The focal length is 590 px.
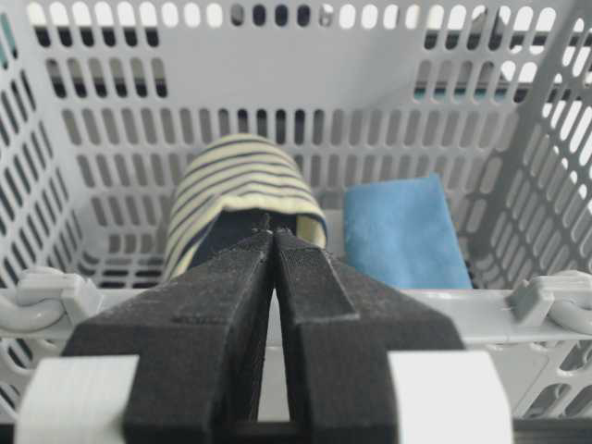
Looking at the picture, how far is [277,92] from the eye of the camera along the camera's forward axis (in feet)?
1.655

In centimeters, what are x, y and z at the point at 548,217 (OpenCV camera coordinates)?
(21.0, 0.0, 46.8)

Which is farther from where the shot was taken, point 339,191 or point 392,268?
point 339,191

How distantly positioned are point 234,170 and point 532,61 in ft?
0.853

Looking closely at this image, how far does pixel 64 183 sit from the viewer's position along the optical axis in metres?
0.537

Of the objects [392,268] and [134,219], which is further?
[134,219]

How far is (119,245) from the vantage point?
610 millimetres

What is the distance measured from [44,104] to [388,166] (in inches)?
12.26

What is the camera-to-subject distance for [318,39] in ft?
1.554

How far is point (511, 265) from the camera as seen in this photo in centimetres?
52.5

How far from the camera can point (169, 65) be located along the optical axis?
48.5cm

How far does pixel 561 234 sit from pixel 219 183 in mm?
264

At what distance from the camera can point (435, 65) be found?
1.610 ft

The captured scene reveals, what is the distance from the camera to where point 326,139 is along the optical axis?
0.537m

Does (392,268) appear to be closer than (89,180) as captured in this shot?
Yes

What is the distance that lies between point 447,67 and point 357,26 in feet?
0.305

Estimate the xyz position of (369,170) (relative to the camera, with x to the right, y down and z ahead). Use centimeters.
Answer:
(8.2, -4.6, 57.1)

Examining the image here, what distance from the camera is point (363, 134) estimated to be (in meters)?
0.535

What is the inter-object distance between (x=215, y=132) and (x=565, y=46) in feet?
0.977

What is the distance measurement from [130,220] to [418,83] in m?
0.310

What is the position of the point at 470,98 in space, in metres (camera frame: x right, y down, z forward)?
(0.161, -0.104, 0.513)
